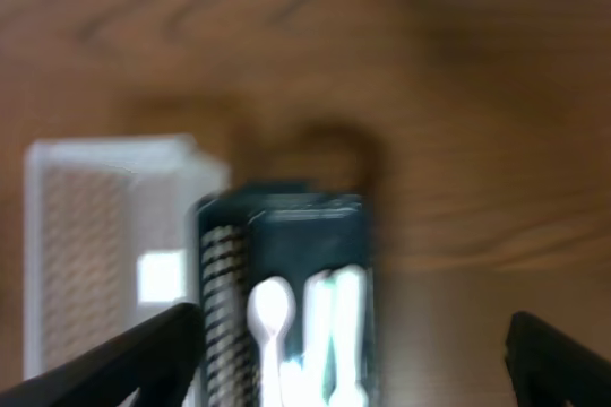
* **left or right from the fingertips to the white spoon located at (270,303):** left
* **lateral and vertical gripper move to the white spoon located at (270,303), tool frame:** left 2.9 in; down 6.0 in
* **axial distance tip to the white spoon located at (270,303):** 7.6 in
